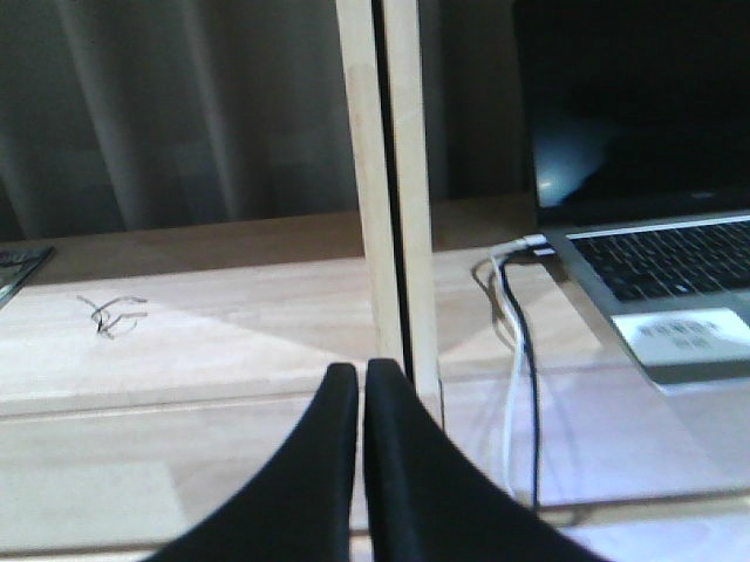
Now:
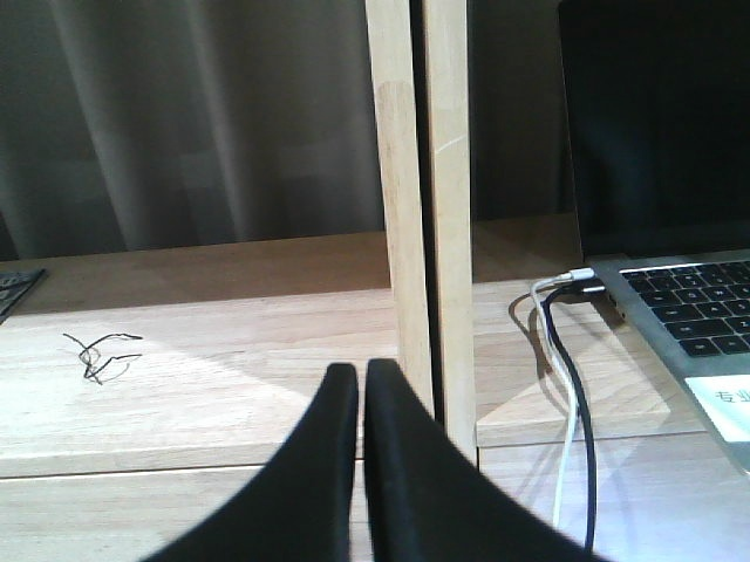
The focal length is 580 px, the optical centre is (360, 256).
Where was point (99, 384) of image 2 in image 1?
[110, 338]
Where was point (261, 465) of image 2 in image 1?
[255, 398]
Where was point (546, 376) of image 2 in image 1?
[499, 322]
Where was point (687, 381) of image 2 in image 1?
[612, 317]
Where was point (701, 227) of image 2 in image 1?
[641, 199]
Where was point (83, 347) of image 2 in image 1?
[95, 308]
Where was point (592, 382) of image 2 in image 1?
[537, 325]
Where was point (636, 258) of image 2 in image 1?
[583, 226]
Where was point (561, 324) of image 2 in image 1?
[515, 282]
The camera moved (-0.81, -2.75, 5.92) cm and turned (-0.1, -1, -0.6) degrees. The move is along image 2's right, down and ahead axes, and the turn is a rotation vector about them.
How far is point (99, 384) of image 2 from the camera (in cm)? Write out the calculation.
In image 1: (110, 338)
Lens distortion: small
Without the rotation = (110, 338) rotated by (0.1, 1, 0.6) degrees = (121, 334)
Shift in y = 334 - 384 = -50 px
Pixels from centre = 334 - 256 = 78 px
Depth = (focal length * move down - pixels from centre * move ahead) / shift = (580 * (-2.75) - 78 * 5.92) / (-50) = (-1595 - 461.76) / (-50) = -2056.76 / (-50) = 41.1 cm
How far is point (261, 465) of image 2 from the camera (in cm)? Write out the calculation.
In image 1: (255, 398)
Lens distortion: small
Without the rotation = (255, 398) rotated by (0.1, 1, 0.6) degrees = (264, 395)
Shift in y = 395 - 465 = -70 px
Pixels from centre = 395 - 256 = 139 px
Depth = (focal length * move down - pixels from centre * move ahead) / shift = (580 * (-2.75) - 139 * 5.92) / (-70) = (-1595 - 822.88) / (-70) = -2417.88 / (-70) = 34.5 cm
